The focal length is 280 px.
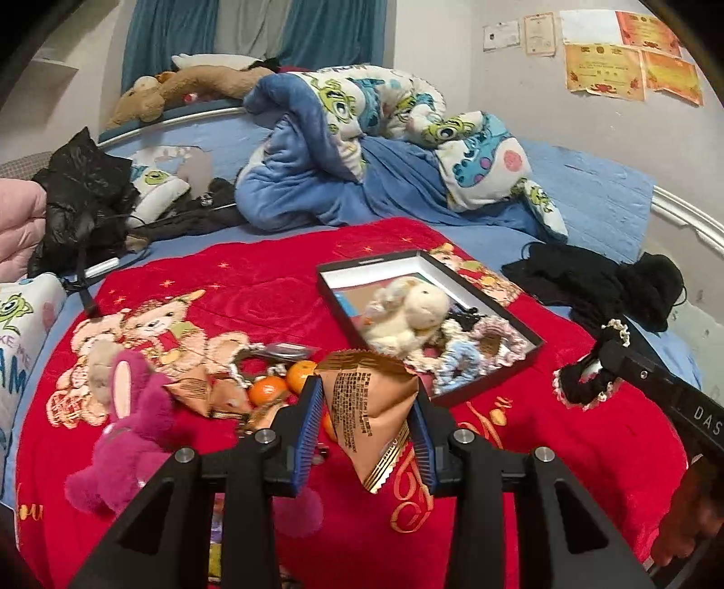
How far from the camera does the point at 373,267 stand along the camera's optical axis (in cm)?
50.8

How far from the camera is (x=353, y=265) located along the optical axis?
0.498 m

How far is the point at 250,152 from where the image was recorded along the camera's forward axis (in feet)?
3.333

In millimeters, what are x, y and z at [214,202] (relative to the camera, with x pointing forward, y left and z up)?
(879, 559, 409)

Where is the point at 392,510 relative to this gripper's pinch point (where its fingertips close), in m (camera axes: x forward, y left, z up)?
(0.052, -0.025, -0.128)

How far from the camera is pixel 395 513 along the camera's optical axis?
181 millimetres

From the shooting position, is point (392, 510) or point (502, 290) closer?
point (392, 510)

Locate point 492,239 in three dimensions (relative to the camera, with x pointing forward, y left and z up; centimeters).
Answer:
(77.1, -40.2, 21.9)

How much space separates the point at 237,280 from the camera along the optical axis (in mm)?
511

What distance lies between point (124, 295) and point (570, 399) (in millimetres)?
703

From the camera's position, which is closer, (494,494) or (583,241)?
(494,494)

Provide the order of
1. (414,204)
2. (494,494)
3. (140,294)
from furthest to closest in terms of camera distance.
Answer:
(414,204) → (140,294) → (494,494)

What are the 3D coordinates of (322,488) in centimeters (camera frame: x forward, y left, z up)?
(19.6, 3.4, -14.9)

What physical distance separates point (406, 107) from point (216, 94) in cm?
84.2

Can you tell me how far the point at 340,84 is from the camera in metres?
0.685

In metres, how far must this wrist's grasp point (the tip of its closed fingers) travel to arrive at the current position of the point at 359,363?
0.031

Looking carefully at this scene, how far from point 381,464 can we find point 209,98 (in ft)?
4.609

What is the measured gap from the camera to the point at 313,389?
0.102 m

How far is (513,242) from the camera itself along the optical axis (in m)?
0.773

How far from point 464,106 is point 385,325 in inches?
58.23

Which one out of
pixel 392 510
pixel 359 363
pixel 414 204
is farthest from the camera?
pixel 414 204

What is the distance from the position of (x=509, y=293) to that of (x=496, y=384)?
236mm

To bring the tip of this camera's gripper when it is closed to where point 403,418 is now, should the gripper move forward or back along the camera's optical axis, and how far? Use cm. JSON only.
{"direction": "back", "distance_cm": 3.3}

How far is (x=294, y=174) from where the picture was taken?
761mm

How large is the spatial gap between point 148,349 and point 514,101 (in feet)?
5.160

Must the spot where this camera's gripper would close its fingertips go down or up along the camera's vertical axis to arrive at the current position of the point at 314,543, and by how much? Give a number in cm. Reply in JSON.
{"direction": "down", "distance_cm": 14.2}

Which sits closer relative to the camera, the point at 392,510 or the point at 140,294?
the point at 392,510
